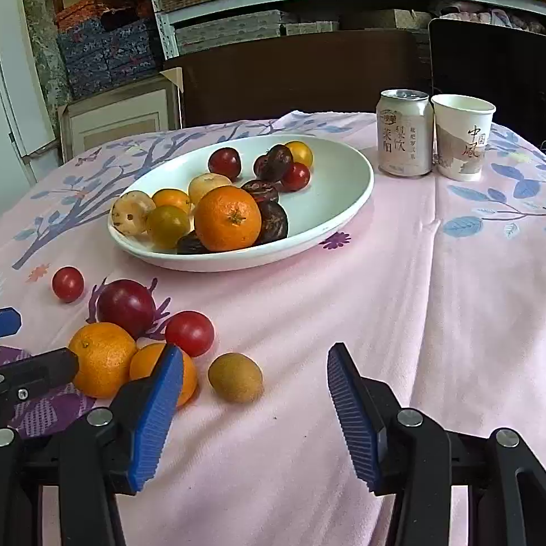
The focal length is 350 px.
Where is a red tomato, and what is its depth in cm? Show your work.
Position in the image: (190, 331)
Edge pixels: (169, 319), (212, 344)
Size in pixels = sqrt((212 - 169)^2 + (344 - 319)^2) = 50 px
Real size: about 2.9 cm
Depth = focal length * real size / size in pixels = 350 * 2.9 / 50 = 20.3 cm
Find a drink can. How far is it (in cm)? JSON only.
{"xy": [402, 110], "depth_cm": 30.2}
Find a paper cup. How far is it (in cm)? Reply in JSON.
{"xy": [462, 118], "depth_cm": 27.2}
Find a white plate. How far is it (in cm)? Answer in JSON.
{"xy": [340, 186], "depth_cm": 32.2}
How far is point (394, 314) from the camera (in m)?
0.205
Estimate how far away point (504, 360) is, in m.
0.152
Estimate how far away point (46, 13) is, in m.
1.071
